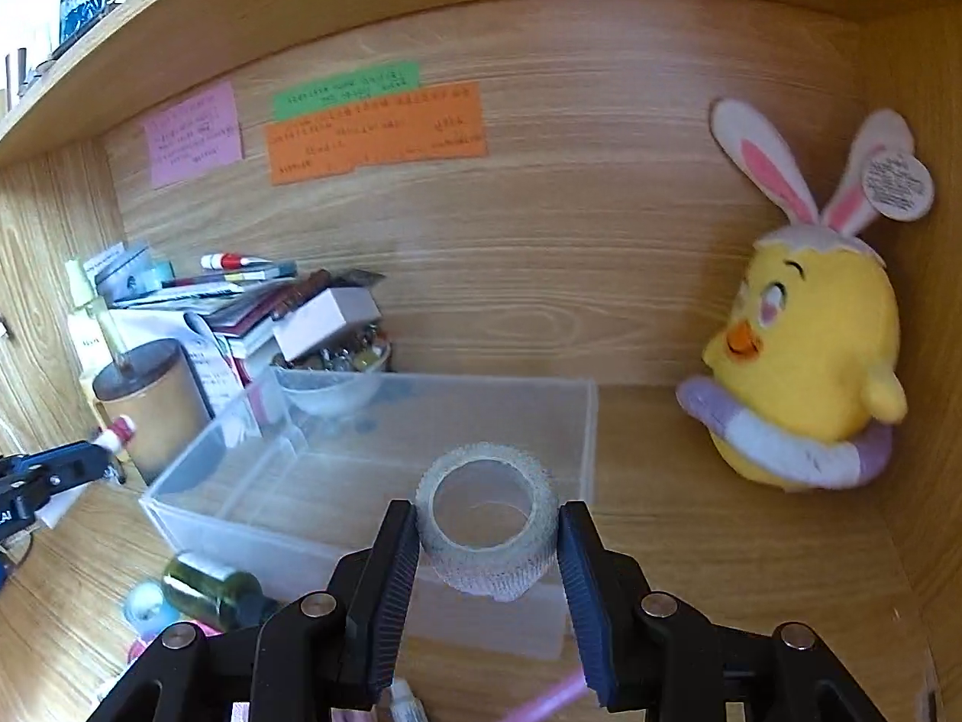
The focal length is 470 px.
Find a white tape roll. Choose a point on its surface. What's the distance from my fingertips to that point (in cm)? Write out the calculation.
Where the fingertips would meet: at (487, 529), depth ≈ 12.9 cm
White tape roll: at (477, 480), depth ≈ 13.0 cm
Forward = object depth − fingertip depth = 13.0 − 12.9 = 0.1 cm
Right of the fingertips ≈ -0.3 cm
Down from the fingertips ≈ -1.4 cm
Total distance = √(forward² + right² + down²) = √(0.1² + (-0.3)² + (-1.4)²) = 1.4 cm
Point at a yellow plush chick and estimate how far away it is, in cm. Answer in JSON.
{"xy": [804, 353], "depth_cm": 22.3}
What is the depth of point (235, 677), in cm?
6.1
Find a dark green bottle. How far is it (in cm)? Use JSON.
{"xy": [210, 591], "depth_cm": 21.1}
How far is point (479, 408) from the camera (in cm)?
32.8
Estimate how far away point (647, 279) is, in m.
0.368
